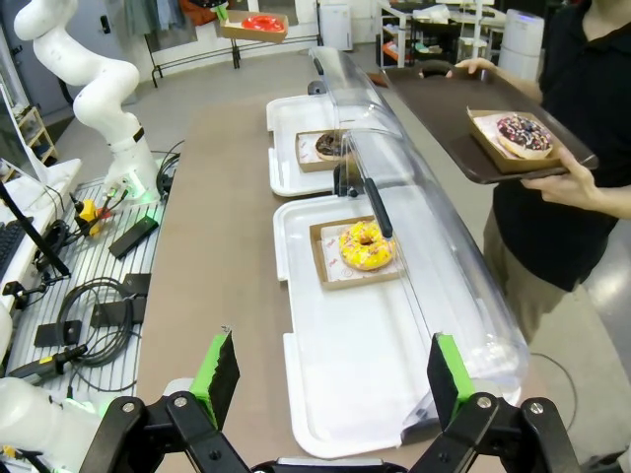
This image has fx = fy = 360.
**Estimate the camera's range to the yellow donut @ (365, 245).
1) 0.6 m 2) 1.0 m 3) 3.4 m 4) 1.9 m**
1

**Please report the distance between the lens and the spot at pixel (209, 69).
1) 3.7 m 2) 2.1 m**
1

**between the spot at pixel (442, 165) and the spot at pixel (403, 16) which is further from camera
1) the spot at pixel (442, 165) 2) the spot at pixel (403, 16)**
2

